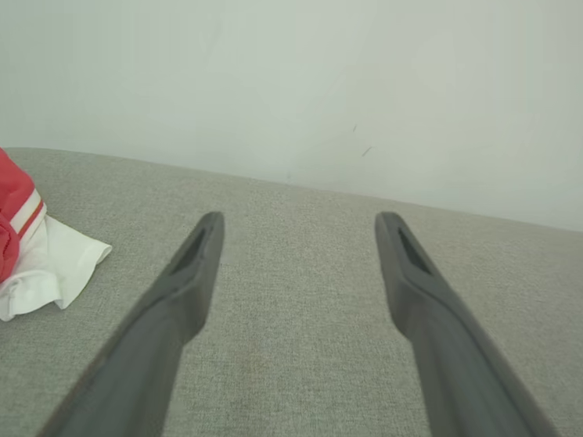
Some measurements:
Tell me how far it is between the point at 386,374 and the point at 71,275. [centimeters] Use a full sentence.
A straight line from the point at 386,374 to the point at 71,275 would be 21.1 centimeters long.
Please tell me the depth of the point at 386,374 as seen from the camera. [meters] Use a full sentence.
Along the camera's viewing axis, the point at 386,374 is 0.248 meters out.
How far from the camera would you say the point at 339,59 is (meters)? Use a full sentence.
The point at 339,59 lies at roughly 0.541 meters from the camera.
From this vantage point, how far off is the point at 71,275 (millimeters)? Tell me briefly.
The point at 71,275 is at a depth of 256 millimeters.
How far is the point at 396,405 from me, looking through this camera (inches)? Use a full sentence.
The distance between the lens and the point at 396,405 is 9.2 inches.
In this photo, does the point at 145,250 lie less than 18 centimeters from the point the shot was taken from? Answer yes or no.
no
